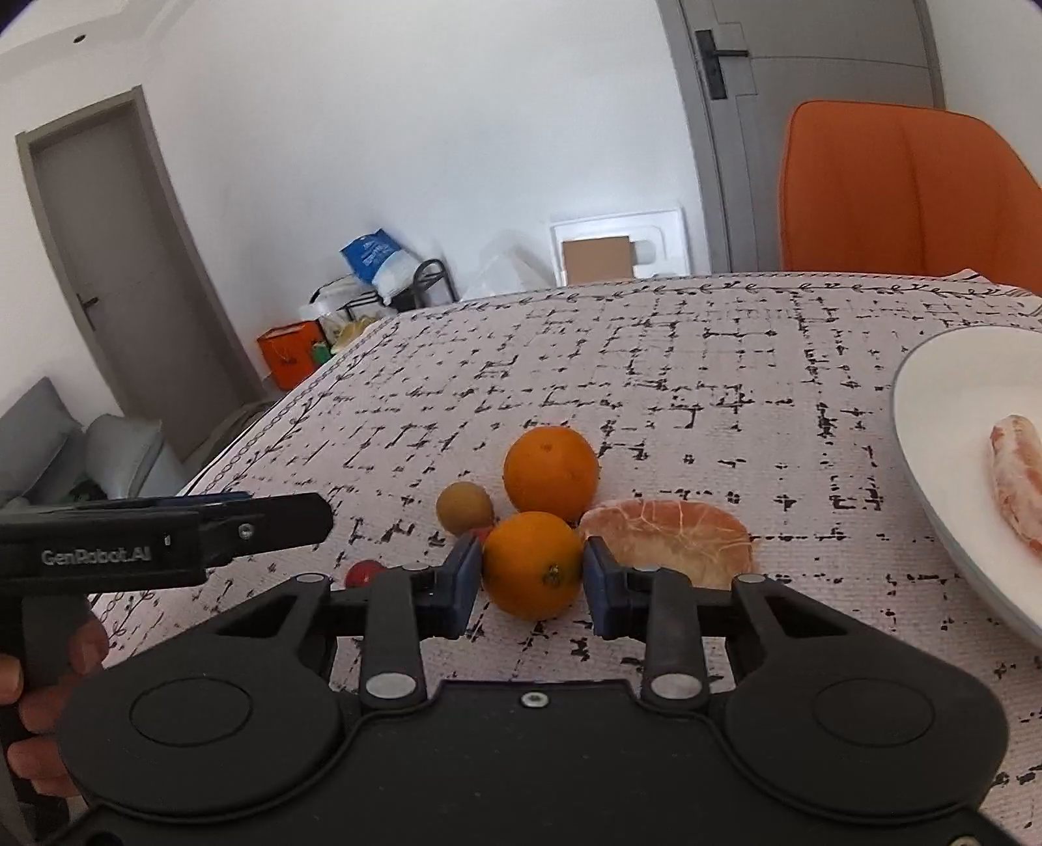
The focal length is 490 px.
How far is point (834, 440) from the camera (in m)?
0.196
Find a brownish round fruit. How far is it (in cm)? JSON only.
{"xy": [464, 506], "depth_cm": 20.5}
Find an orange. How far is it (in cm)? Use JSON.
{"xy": [533, 553], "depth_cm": 13.1}
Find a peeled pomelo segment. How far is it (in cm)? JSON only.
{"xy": [692, 539], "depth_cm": 16.3}
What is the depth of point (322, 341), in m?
2.101
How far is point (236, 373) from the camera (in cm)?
238.5
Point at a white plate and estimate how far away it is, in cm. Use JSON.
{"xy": [949, 477], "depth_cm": 14.5}
